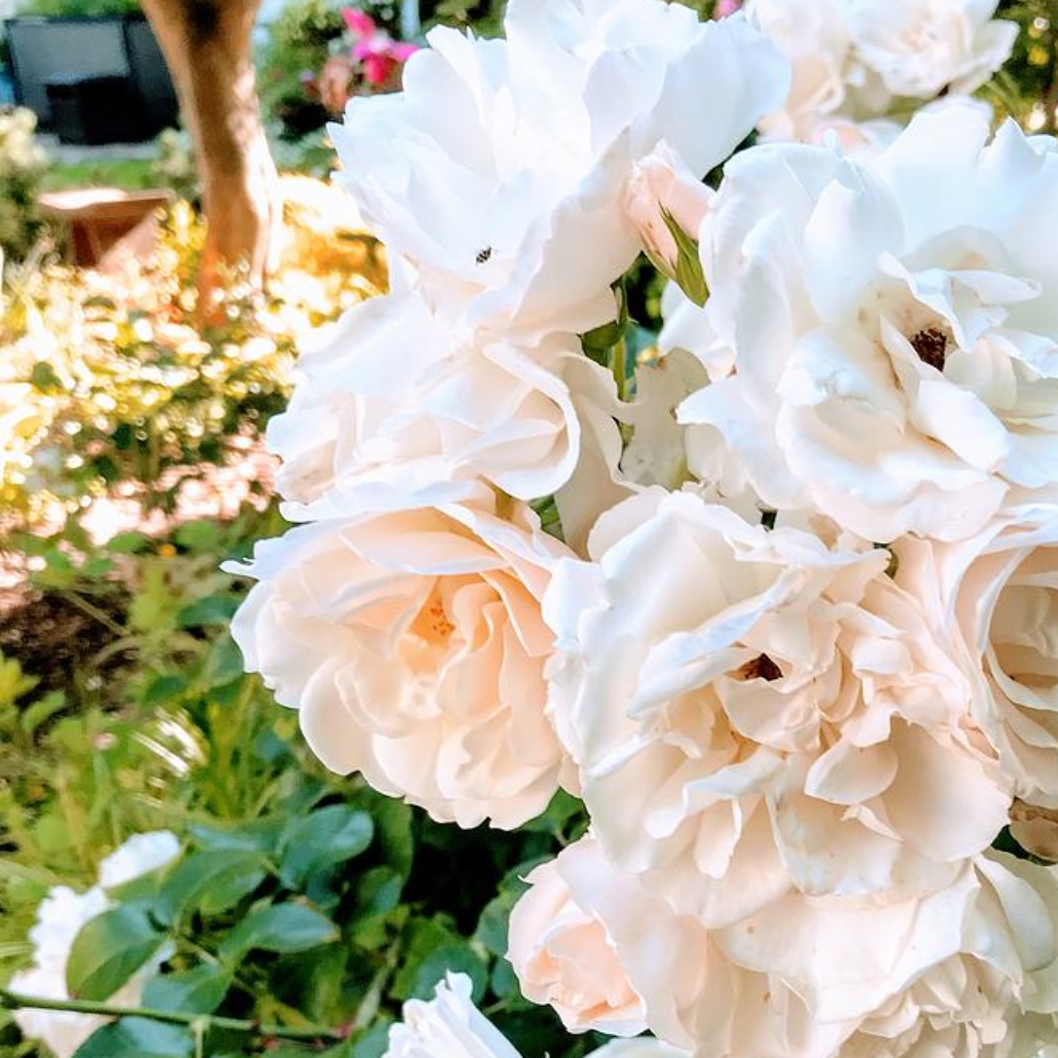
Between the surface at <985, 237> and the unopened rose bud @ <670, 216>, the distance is 0.06 m.
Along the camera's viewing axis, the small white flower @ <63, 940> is 0.57 m out.
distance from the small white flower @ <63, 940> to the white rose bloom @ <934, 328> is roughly 0.38 m
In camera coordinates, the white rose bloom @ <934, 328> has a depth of 0.32 m.
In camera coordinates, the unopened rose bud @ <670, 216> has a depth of 0.32 m.
